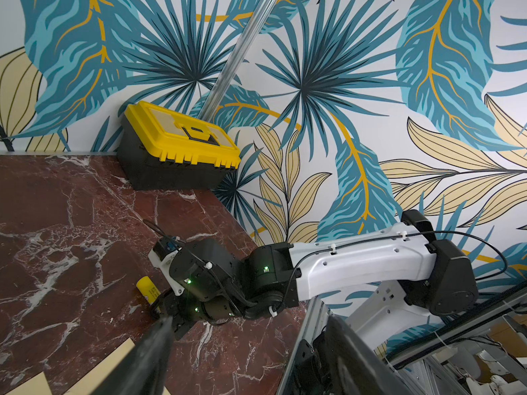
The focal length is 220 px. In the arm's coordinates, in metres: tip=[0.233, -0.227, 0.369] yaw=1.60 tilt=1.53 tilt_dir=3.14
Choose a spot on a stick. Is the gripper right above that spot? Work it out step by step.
Stick: at (148, 287)
Spot straight below the gripper: below the image
Offset right in the image ≈ 0.000 m
Offset up in the image ≈ 0.245 m
Image right, in the arm's axes = (cos(yaw), sin(yaw)) = (cos(1.60), sin(1.60)) = (-0.029, 1.000)
Image up, in the arm's axes = (-sin(yaw), cos(yaw)) = (-1.000, -0.029)
Move = offset right * image right + offset up * image up = 0.000 * (-0.029, 1.000) + 0.245 * (-1.000, -0.029) = (-0.245, -0.007) m
Target = tip + move = (0.233, -0.227) + (-0.245, -0.007) = (-0.012, -0.234) m
Length of the move = sqrt((-0.245)^2 + (-0.007)^2) = 0.245 m
Lined up (within 0.02 m)? 0.245 >= 0.02, so no
